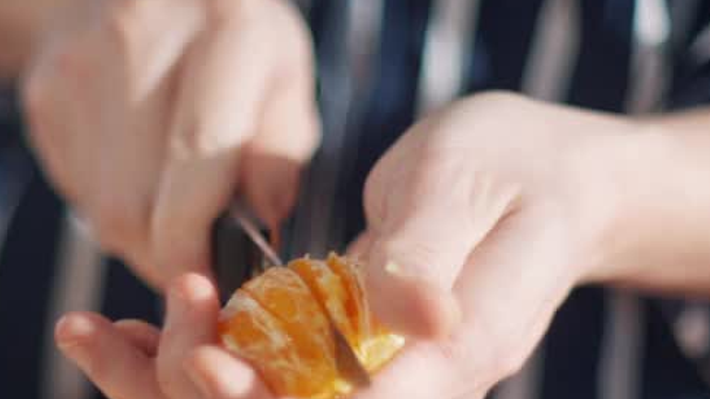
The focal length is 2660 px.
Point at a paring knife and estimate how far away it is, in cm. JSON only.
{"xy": [254, 260], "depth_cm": 78.6}
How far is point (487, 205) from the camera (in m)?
0.730
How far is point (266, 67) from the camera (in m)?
0.811
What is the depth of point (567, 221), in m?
0.743
